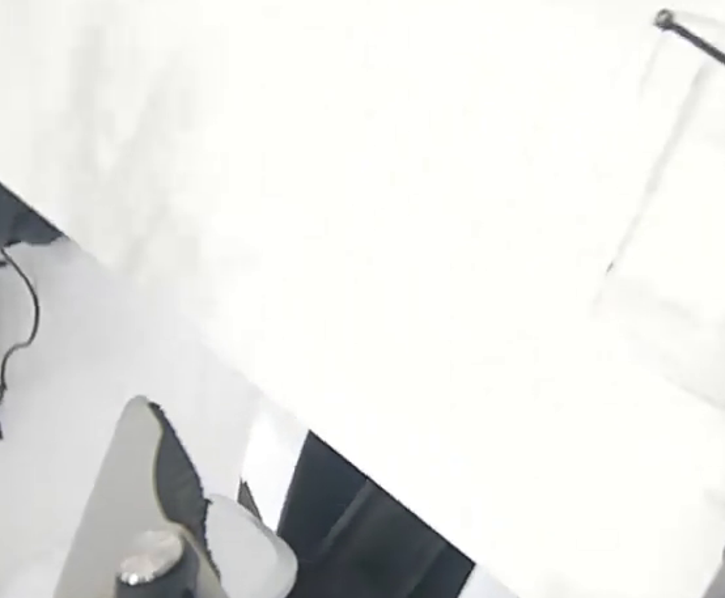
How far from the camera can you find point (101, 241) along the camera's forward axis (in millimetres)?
492

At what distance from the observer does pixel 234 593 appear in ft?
1.654

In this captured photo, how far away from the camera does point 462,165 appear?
27.1 centimetres

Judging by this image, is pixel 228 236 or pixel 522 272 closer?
pixel 522 272

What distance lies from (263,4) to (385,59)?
9.1 centimetres

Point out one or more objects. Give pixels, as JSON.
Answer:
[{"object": "clear tray", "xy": [720, 219]}]

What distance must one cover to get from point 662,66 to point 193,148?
285 mm

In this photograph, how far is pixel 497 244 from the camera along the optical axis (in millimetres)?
261

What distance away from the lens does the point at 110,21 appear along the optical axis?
1.465ft

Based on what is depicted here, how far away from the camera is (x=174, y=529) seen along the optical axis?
9.3 cm

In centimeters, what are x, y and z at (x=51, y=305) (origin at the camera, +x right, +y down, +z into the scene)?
(-98.9, 4.2, 220.8)

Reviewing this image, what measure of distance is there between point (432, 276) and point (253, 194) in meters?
0.134

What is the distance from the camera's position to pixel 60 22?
0.490 metres

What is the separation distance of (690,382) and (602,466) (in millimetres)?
53

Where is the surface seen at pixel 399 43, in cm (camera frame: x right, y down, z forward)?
(2.3, -11.6, 28.9)

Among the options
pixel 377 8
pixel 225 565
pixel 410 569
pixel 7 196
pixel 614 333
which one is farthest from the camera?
pixel 7 196

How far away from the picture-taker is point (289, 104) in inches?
13.48

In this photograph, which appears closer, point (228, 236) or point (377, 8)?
point (377, 8)
